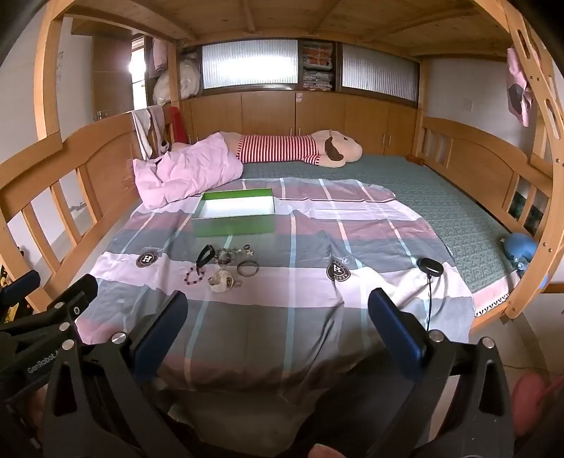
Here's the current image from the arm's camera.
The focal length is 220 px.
Quick one: how much further out is the spot at pixel (x=282, y=228) than the spot at pixel (x=182, y=301)? I need it in centimeters. Tell me briefly.
The spot at pixel (x=282, y=228) sits 64.3 centimetres further back.
Guess how far the spot at pixel (x=225, y=114) is from the lens. I need it in centimeters. Tell me briefly.
I'd say 138.1 centimetres.
Next: the spot at pixel (x=363, y=315) or the spot at pixel (x=315, y=285), which is closer to the camera? Tell me briefly.
the spot at pixel (x=363, y=315)
Depth of the spot at pixel (x=282, y=201) from the viewer? I need it in centimeters. Tell me briefly.
About 89.9 centimetres.
Check whether the distance from the camera to the spot at pixel (x=208, y=388) is below 20 centimetres. Reply YES or NO.
NO
